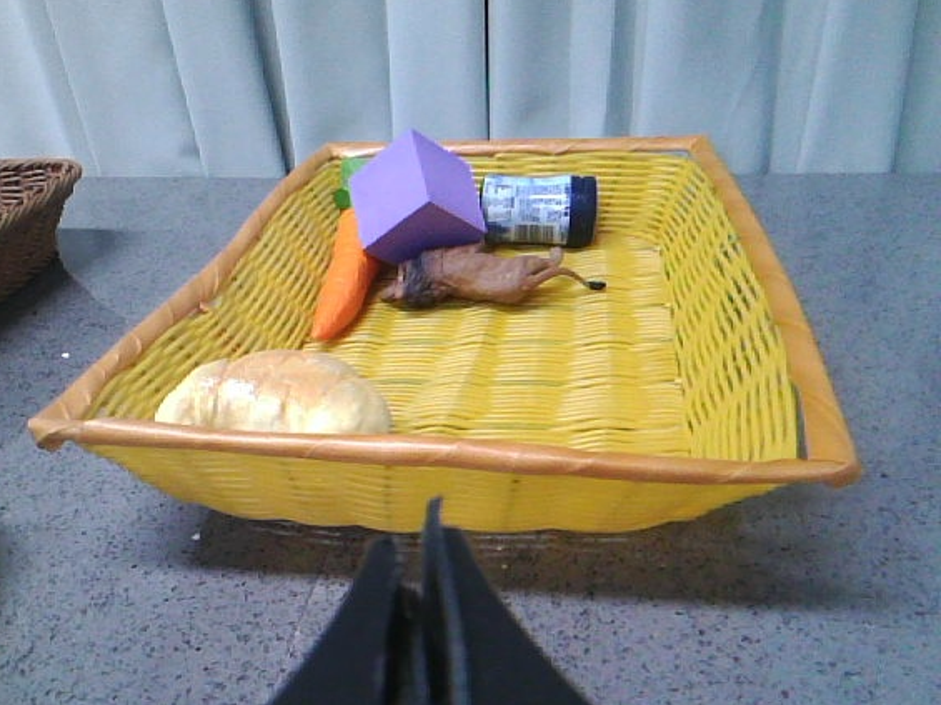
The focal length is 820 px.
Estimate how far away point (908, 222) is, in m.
0.594
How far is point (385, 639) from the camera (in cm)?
8.5
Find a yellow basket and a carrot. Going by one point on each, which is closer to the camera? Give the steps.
Yellow basket: at (658, 399), depth ≈ 41.1 cm
Carrot: at (350, 274), depth ≈ 50.5 cm
Depths: 41.1 < 50.5
Answer: yellow basket
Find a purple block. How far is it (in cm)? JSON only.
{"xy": [417, 204], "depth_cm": 48.9}
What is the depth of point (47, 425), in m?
0.300
